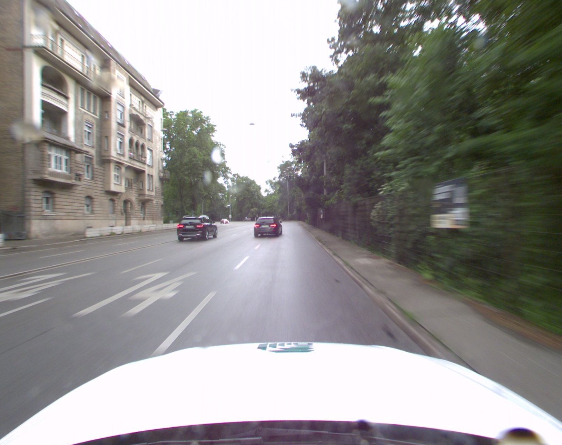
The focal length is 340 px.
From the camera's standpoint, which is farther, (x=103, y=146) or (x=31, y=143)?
(x=103, y=146)

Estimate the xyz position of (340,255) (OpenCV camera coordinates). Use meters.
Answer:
(1.97, 1.08, 11.30)

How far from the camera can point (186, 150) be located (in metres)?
64.0

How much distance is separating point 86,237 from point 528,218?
30657 millimetres

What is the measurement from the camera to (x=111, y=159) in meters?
35.6

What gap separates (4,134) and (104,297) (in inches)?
1076

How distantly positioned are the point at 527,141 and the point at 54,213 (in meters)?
32.7

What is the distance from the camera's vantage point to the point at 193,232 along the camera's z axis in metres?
20.8

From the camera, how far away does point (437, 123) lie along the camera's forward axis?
862 cm

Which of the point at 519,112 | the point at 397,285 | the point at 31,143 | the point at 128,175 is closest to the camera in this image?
the point at 519,112

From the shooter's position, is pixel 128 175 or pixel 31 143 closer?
pixel 31 143

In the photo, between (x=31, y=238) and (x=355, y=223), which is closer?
(x=355, y=223)

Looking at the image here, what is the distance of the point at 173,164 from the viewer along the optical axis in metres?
64.1

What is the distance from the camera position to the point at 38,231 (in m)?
26.5

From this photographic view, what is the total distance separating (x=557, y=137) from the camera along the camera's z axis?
3.56 m

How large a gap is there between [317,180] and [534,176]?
31.0 meters

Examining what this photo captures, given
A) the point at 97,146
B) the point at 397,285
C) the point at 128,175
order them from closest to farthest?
1. the point at 397,285
2. the point at 97,146
3. the point at 128,175

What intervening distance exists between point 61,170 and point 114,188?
8718 mm

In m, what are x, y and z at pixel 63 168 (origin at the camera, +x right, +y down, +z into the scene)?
(-18.21, -4.42, 28.35)

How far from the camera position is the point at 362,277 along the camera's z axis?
7.62 meters

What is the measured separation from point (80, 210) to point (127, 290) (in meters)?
29.4

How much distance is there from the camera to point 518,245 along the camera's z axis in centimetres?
430

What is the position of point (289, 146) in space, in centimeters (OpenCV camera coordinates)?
(82, -754, 3374)
